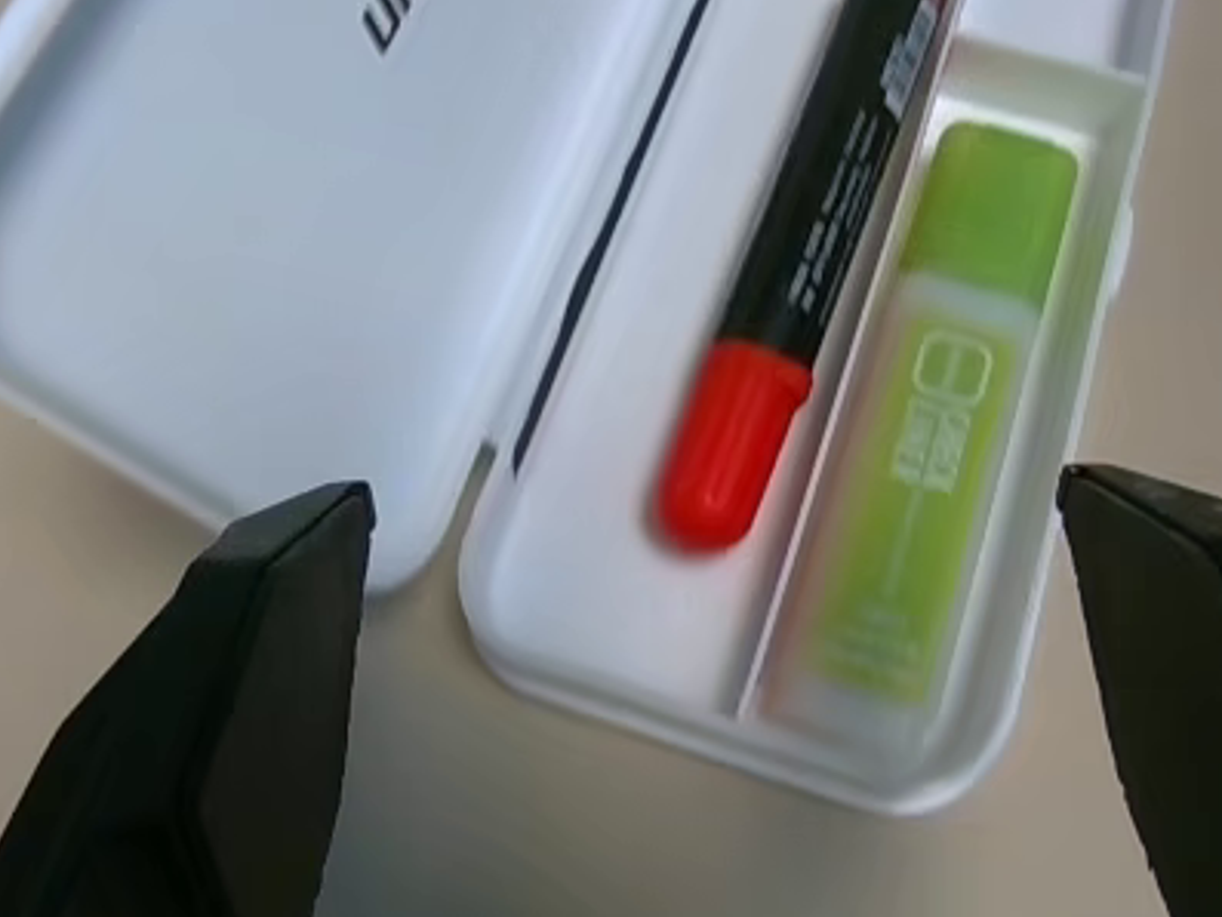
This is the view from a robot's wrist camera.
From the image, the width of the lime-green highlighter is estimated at 26 millimetres.
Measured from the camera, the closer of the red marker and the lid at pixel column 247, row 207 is the lid.
